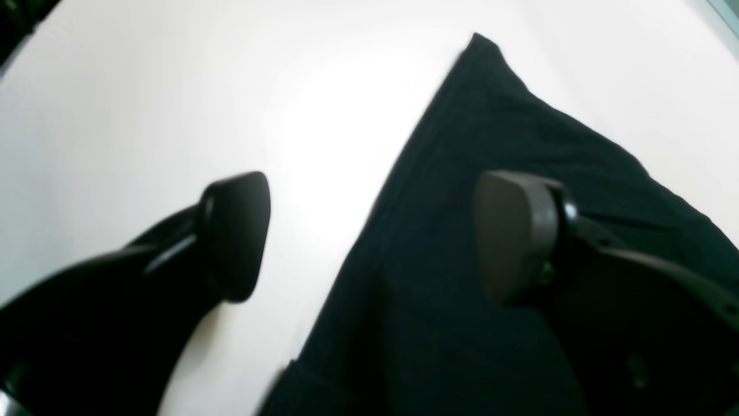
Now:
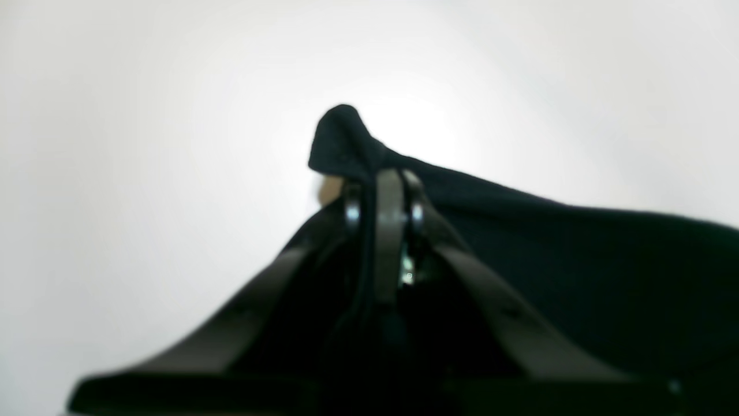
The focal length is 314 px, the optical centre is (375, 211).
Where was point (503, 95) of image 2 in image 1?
[545, 71]
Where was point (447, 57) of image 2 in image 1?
[523, 45]
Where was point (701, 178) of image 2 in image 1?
[618, 134]
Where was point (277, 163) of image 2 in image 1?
[441, 65]
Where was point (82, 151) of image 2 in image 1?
[346, 25]
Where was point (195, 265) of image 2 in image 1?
[400, 96]
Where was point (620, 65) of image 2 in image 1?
[597, 76]
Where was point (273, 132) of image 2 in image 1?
[441, 50]
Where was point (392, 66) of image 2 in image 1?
[498, 40]
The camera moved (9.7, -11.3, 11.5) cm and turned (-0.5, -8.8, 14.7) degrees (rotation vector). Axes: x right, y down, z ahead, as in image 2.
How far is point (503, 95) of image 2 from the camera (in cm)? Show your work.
Same point in image 1: (545, 71)
Lens distortion: small
Corrected for the turn = (545, 71) rotated by (0.5, 8.8, -14.7) degrees = (566, 6)
Shift in y = 6 - 95 = -89 px
Pixels from centre = 6 - 211 = -205 px
Depth = (focal length · move down - pixels from centre · move ahead) / shift = (314 · (-11.3) - (-205) · 11.5) / (-89) = (-3548.2 - (-2357.5)) / (-89) = -1190.7 / (-89) = 13.4 cm
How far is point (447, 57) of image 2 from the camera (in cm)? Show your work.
Same point in image 1: (523, 45)
Lens distortion: small
Corrected for the turn = (523, 45) rotated by (0.5, 8.8, -14.7) degrees = (534, -13)
Shift in x = 534 - 447 = 87 px
Pixels from centre = 534 - 375 = 159 px
Depth = (focal length · move right - pixels from centre · move ahead) / shift = (314 · 9.7 - 159 · 11.5) / 87 = (3045.8 - 1828.5) / 87 = 1217.3 / 87 = 14.0 cm
